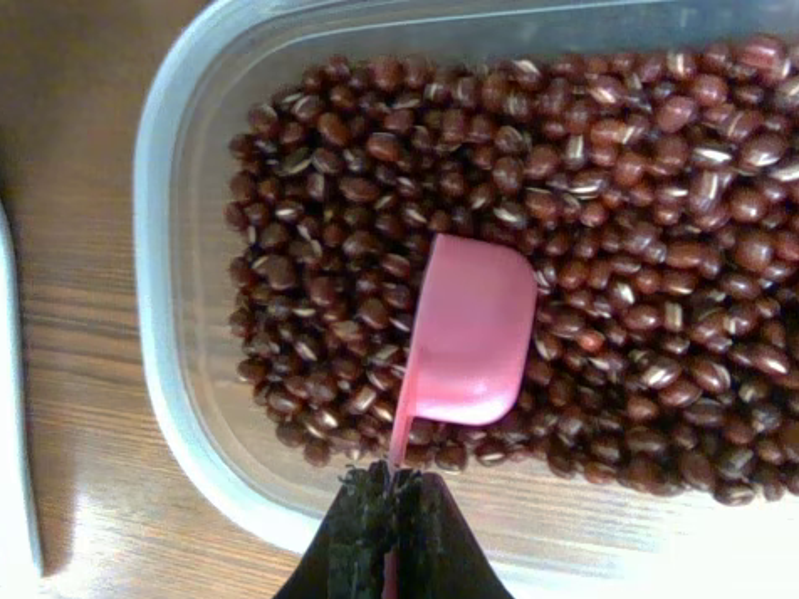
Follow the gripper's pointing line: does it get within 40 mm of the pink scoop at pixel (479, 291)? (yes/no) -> yes
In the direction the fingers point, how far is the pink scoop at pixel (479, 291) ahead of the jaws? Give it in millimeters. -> About 36 mm.
